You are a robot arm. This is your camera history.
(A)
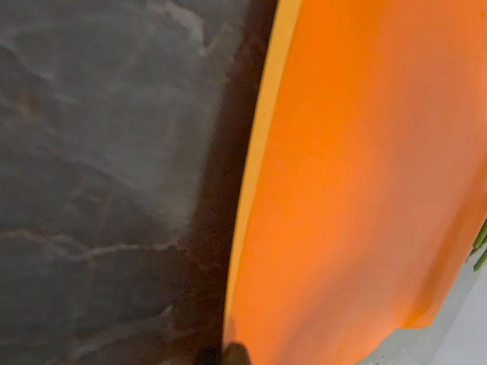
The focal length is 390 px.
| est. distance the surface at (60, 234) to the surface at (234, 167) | 4.0 cm. |
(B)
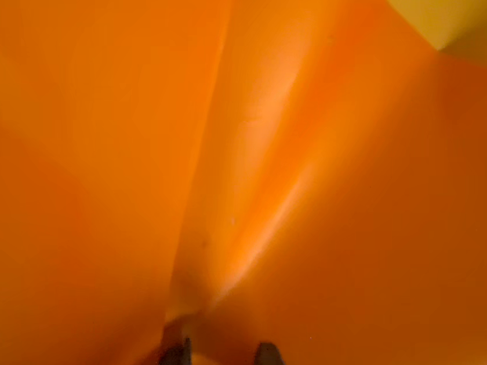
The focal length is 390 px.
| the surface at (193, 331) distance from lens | 10.0 cm. |
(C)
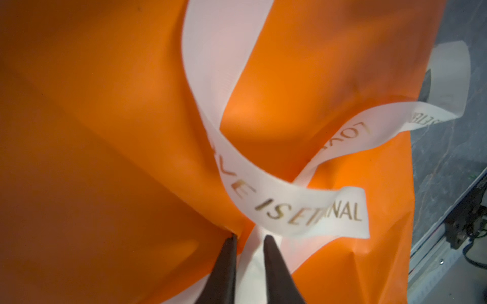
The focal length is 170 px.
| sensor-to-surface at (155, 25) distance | 7.1 cm. |
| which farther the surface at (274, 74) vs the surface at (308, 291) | The surface at (308, 291). |
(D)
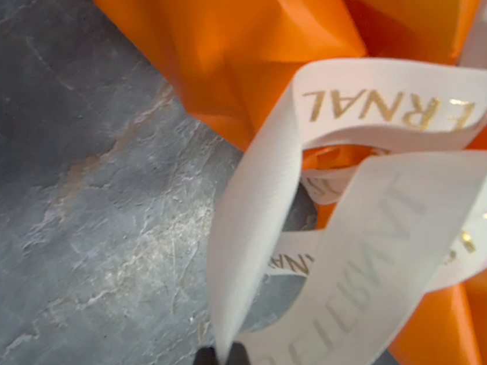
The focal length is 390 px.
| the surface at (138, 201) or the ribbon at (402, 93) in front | The ribbon at (402, 93). |
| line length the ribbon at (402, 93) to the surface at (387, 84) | 0.5 cm. |
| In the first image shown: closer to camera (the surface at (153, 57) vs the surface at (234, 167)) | The surface at (153, 57). |
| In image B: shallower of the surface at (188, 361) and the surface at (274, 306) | The surface at (188, 361). |
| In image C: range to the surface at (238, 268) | 10.2 cm. |
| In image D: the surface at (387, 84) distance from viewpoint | 9.0 cm. |
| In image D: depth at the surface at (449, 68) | 8.8 cm. |
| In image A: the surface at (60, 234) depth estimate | 6.4 cm. |
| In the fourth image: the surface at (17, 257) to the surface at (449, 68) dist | 14.9 cm. |
